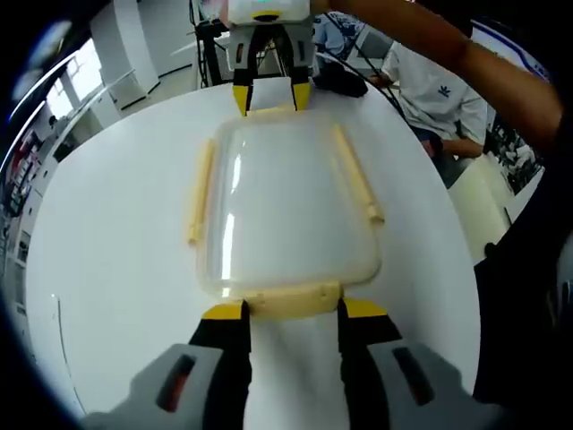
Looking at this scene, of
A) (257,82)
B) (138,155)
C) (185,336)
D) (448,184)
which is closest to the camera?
(185,336)

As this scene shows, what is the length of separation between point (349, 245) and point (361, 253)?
0.036 ft

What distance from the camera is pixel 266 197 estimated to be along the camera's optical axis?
0.165 meters

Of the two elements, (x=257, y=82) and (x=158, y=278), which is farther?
(x=257, y=82)

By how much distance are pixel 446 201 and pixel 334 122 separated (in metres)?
0.171

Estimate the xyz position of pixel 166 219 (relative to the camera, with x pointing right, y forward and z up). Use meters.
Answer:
(-0.121, 0.156, -0.005)

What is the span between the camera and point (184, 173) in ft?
0.601

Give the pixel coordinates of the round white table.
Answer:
[107, 242]

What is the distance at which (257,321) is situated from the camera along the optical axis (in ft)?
0.381

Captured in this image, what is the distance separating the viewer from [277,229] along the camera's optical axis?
15.0 cm

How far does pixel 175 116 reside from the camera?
0.251 metres

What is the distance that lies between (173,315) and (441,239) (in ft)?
0.826

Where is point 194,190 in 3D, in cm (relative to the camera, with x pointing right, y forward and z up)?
(-9.6, 16.9, 2.4)

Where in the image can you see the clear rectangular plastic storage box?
(285,210)

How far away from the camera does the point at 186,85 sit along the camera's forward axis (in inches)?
82.53

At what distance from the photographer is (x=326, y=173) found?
17.8cm

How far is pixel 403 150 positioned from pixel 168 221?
277 millimetres

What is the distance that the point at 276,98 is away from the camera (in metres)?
0.255

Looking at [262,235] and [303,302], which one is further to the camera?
[262,235]
